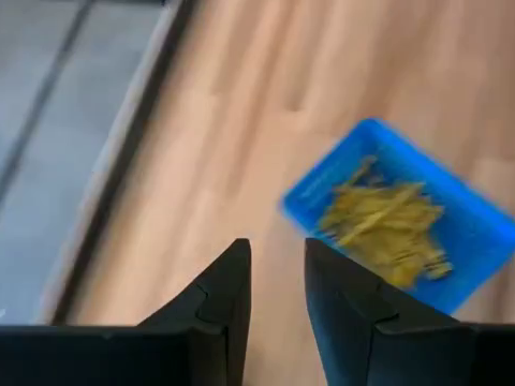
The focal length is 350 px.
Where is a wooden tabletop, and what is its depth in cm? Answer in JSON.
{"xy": [256, 119], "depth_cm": 40.0}
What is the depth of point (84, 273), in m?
0.40
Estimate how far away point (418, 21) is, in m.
0.38
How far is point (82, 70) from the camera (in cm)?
170.2
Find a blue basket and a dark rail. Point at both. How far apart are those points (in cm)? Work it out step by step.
Blue basket: at (302, 210), depth: about 31.8 cm
Dark rail: at (130, 123), depth: about 42.9 cm
Difference across the image: about 22.0 cm
Depth difference = 42.9 - 31.8 = 11.1 cm
Straight-line distance = sqrt(difference across the image^2 + depth difference^2) = sqrt(22.0^2 + 11.1^2) = 24.6 cm
